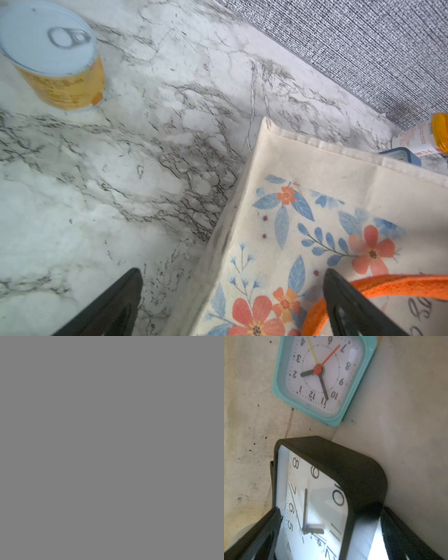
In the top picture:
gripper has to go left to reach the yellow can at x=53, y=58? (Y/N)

Y

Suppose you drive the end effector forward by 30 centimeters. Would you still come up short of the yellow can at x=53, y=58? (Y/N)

N

